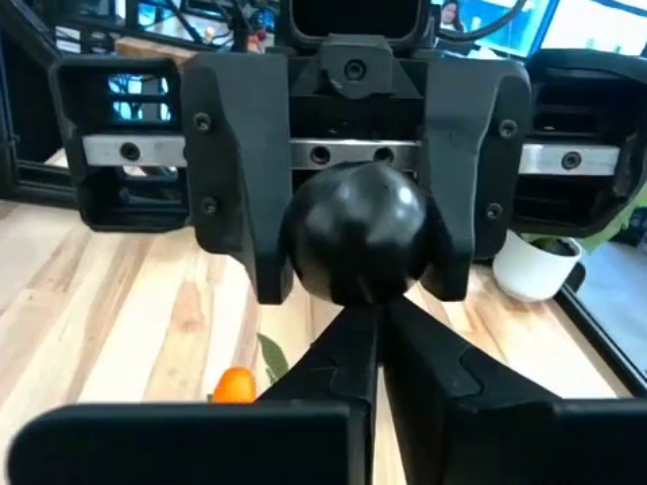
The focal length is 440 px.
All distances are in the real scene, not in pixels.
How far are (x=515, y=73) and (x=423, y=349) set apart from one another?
84 mm

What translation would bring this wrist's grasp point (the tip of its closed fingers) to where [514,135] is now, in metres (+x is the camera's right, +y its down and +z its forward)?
(0.038, -0.048, 0.012)

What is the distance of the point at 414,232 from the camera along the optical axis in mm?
76

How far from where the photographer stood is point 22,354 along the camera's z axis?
359 millimetres

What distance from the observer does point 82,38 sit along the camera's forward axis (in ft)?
4.833

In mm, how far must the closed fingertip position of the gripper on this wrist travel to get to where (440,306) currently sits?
446

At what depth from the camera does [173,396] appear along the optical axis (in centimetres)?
35.4

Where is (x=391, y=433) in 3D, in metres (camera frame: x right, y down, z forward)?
(0.057, 0.158, 0.363)

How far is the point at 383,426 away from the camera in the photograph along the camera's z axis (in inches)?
14.45

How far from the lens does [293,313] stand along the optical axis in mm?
468

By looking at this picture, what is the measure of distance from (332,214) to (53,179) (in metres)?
0.598

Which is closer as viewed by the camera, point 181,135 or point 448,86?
point 448,86

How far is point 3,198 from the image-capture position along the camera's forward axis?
1.749ft

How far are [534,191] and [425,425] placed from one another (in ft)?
0.373

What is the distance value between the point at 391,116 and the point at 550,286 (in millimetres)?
504

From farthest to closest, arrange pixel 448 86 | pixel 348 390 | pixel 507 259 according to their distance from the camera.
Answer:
1. pixel 507 259
2. pixel 448 86
3. pixel 348 390

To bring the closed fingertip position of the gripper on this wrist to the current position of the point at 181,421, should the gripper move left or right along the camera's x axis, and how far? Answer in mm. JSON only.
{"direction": "left", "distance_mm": 27}

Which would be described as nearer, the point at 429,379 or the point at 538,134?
the point at 429,379

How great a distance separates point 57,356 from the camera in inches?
14.33

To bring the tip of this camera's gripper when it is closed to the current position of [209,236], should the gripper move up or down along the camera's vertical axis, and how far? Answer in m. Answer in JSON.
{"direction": "up", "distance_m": 0.020}

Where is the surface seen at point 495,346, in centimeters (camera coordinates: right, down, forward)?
(19.3, 11.7, 48.6)

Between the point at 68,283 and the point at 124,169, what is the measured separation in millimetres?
336

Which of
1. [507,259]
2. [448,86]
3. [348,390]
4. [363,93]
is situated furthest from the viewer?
[507,259]

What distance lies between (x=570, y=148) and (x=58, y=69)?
15.7 cm

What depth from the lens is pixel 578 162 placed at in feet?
0.450

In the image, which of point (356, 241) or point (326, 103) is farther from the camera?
point (326, 103)

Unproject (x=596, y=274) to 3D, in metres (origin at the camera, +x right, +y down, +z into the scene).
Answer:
(1.659, 0.193, 2.582)
